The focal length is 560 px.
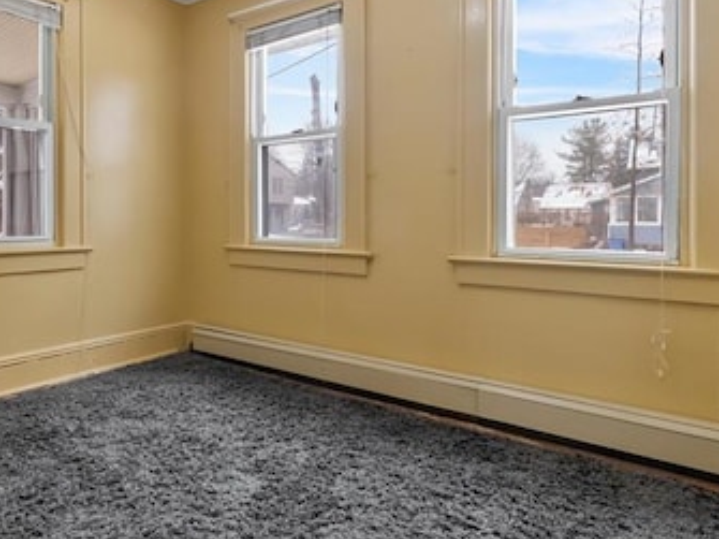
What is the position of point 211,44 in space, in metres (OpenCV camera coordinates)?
(-1.07, -1.62, 3.74)

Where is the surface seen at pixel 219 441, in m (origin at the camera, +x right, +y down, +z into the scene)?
(-0.64, 0.76, 2.48)

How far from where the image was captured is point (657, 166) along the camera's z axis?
256 cm

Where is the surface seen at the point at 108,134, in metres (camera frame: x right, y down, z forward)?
(-1.65, -0.88, 3.35)

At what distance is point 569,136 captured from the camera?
2.73 meters

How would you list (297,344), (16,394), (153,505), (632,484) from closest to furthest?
(153,505)
(632,484)
(16,394)
(297,344)

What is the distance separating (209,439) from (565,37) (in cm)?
246

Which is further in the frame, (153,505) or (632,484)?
(632,484)

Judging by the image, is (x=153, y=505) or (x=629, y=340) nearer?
(x=153, y=505)

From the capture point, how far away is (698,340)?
2475 mm

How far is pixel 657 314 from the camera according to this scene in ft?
8.34

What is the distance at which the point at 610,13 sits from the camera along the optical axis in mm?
2597

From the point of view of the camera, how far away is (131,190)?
140 inches

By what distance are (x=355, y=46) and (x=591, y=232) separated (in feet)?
5.20

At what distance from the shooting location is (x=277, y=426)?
270 cm

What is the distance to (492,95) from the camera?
2.80 m

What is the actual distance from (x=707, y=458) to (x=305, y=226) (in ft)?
7.31

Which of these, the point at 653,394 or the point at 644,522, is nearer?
the point at 644,522

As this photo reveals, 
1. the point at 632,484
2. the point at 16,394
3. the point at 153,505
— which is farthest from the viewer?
the point at 16,394

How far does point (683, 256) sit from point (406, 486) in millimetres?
1438

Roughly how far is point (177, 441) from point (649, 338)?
6.71 ft

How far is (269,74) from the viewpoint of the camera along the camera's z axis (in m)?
3.65

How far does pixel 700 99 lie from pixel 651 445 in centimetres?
138
